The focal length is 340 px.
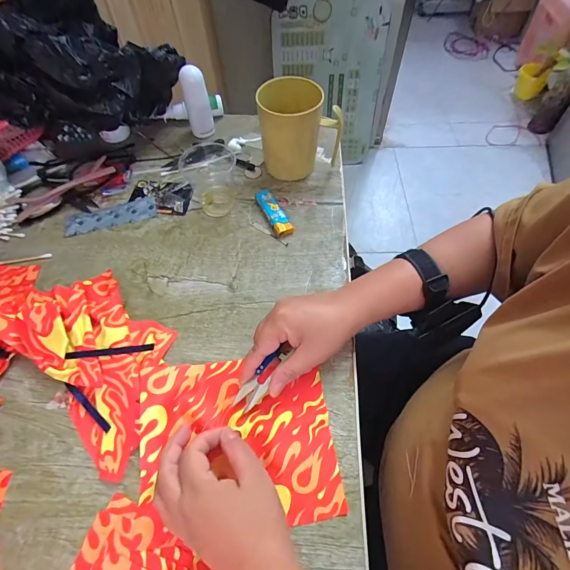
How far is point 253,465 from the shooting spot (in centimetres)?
27.3

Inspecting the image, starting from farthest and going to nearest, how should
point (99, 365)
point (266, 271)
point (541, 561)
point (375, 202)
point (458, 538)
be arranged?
point (375, 202) → point (266, 271) → point (99, 365) → point (458, 538) → point (541, 561)

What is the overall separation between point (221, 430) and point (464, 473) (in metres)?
0.192

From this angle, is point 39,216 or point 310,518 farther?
point 39,216

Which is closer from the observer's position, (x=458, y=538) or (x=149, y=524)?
(x=458, y=538)

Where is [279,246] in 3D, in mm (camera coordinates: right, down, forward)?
(-7, -49, 431)

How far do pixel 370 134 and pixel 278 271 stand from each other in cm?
132.5

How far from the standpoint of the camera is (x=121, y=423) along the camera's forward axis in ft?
1.040

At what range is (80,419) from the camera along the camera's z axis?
1.075ft

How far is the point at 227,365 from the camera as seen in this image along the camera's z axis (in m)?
0.355

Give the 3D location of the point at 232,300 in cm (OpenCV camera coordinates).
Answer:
(-6.2, 1.8, 39.4)

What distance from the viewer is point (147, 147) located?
53.5 centimetres

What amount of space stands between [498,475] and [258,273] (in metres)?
0.294

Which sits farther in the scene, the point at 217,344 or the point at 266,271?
the point at 266,271

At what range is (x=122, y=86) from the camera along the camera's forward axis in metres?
0.417

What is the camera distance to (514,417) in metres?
0.197

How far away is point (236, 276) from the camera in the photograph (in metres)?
0.410

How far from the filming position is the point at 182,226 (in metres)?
0.450

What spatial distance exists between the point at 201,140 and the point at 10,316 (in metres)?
0.362

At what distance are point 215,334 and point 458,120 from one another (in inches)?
73.64

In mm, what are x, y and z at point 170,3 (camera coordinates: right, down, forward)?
(-221, -545, 652)

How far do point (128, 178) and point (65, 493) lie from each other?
0.392m

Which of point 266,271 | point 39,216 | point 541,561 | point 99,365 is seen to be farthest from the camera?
point 39,216
